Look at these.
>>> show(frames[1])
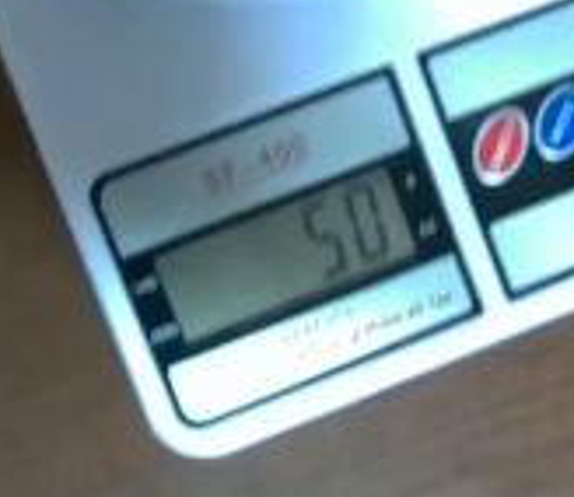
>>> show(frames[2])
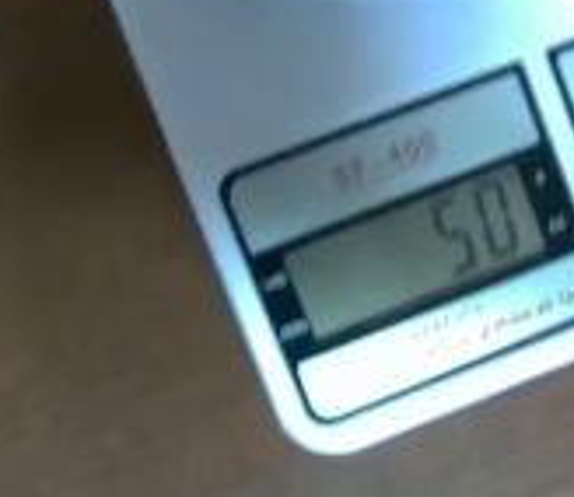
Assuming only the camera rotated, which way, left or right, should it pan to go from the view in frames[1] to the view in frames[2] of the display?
Left.
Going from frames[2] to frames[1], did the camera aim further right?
Yes.
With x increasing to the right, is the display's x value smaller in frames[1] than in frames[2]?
Yes.
